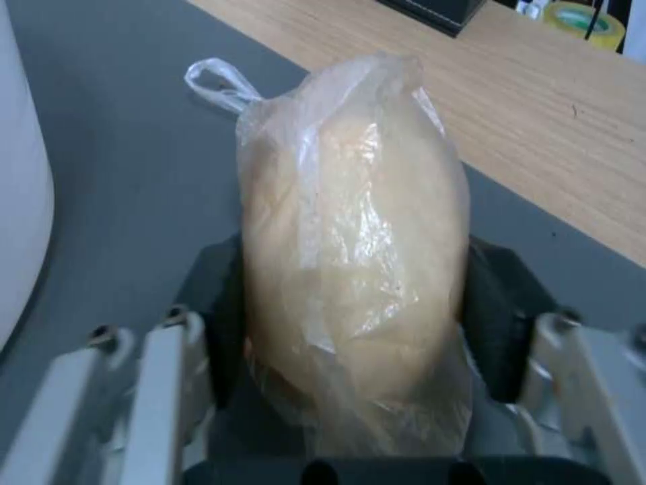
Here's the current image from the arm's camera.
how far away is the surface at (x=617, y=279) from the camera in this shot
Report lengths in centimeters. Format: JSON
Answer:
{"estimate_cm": 16.2}
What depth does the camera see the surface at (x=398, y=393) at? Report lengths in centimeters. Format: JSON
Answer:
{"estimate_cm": 9.0}
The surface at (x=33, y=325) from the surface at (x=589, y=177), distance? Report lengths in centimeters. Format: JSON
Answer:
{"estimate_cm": 29.1}
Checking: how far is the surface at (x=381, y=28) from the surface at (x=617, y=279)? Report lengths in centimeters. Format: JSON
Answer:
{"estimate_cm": 21.5}
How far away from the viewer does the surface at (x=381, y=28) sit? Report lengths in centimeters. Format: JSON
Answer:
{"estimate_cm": 27.9}
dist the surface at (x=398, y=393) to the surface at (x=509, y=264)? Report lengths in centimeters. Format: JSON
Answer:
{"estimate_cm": 4.4}
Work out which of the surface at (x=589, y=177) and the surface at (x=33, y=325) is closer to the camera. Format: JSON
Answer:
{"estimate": "surface at (x=33, y=325)"}
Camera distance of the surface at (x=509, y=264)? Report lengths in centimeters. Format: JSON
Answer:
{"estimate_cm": 9.6}
